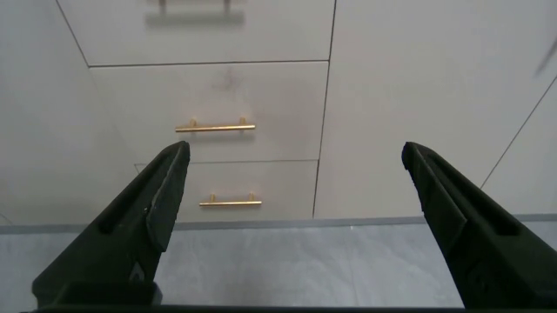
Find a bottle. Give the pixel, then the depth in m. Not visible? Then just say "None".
None
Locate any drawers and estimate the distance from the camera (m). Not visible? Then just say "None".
(218,113), 0.582 meters
